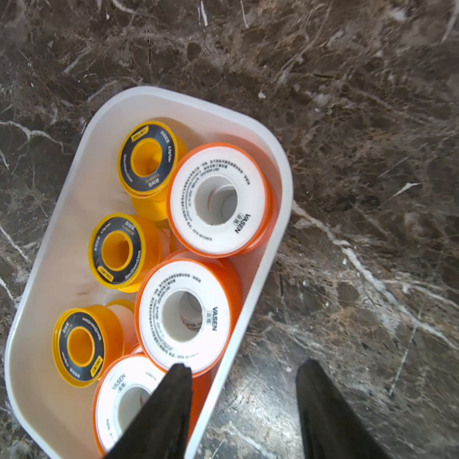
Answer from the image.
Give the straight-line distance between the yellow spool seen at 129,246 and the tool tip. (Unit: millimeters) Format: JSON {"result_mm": 141}
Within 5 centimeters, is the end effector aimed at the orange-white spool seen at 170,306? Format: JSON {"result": false}
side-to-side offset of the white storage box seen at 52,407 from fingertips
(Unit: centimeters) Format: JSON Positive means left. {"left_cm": 14.4}
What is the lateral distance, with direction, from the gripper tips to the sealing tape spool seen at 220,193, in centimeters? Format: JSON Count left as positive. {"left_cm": 1.8}
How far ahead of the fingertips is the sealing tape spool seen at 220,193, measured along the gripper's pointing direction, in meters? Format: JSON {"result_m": 0.108}
